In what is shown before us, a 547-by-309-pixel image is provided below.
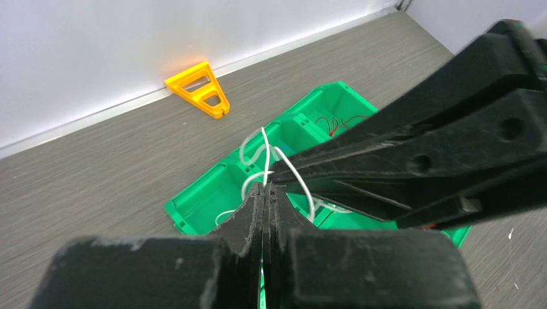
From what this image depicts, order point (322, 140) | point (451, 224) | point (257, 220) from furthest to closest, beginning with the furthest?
1. point (322, 140)
2. point (451, 224)
3. point (257, 220)

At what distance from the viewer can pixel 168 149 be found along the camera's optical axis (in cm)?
48.5

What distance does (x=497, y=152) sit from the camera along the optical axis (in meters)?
0.098

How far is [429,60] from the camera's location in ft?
2.259

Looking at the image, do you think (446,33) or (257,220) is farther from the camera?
(446,33)

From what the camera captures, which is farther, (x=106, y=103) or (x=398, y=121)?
(x=106, y=103)

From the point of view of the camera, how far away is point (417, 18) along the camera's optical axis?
791mm

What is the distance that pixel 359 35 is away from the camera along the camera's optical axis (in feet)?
2.285

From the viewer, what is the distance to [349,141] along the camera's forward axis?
0.453 feet

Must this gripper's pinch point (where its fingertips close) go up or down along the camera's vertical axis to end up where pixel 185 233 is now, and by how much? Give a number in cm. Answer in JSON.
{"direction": "down", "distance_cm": 8.0}

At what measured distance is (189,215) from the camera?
0.429 meters

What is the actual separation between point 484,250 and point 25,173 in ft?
2.498

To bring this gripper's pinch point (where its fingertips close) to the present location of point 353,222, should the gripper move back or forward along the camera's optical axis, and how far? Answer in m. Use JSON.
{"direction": "forward", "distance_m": 0.311}

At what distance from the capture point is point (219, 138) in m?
0.507

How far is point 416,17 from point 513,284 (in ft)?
2.281

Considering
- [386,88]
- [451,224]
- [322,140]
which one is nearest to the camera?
[451,224]

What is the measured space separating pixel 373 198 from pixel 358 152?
0.045 meters

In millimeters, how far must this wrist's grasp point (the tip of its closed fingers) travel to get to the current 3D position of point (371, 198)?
64

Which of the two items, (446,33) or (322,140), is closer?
(322,140)

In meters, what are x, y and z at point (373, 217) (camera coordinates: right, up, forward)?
(0.060, -0.037, 0.166)

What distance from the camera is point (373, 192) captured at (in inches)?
5.85

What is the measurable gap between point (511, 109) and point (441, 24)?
0.817 metres

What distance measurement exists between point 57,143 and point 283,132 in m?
0.382

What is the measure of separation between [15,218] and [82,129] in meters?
0.164

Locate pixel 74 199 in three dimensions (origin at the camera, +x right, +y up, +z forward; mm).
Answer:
(-306, -68, 424)

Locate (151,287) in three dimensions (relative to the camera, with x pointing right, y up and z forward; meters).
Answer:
(-0.013, -0.014, 0.030)

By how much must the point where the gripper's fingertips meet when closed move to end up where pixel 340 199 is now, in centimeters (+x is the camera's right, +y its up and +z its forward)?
(4.3, -0.8, 1.4)
